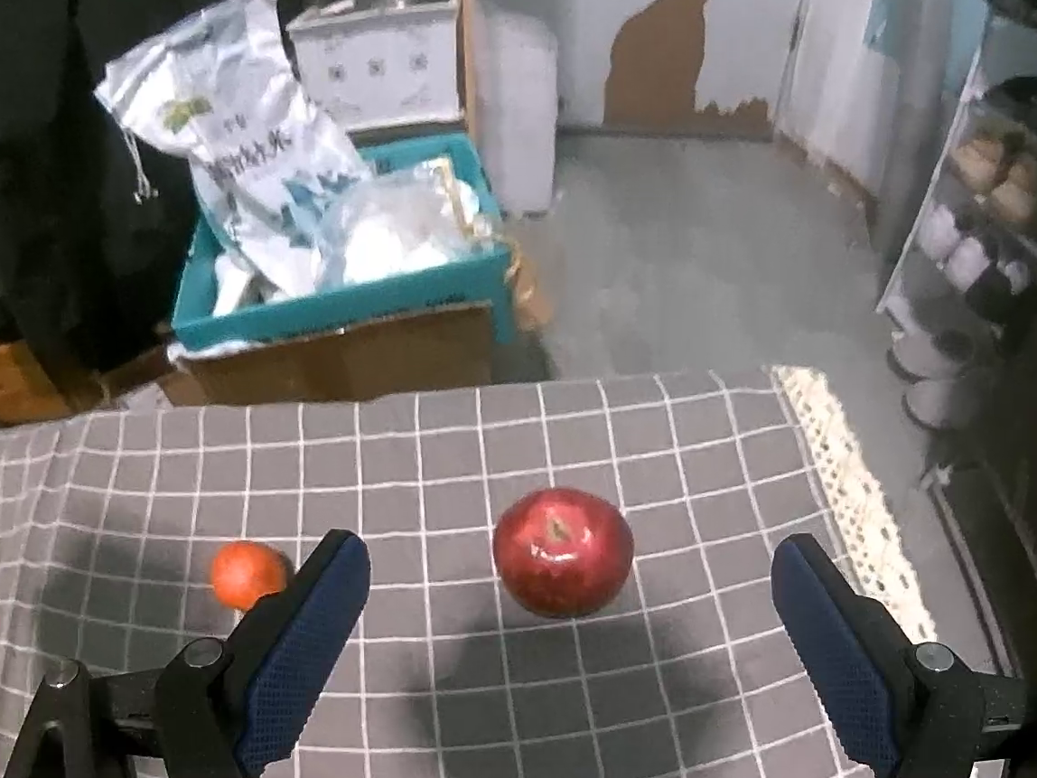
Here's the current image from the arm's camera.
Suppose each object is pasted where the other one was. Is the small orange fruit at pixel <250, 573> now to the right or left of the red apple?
Right
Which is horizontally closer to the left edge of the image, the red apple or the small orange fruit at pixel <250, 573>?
The small orange fruit
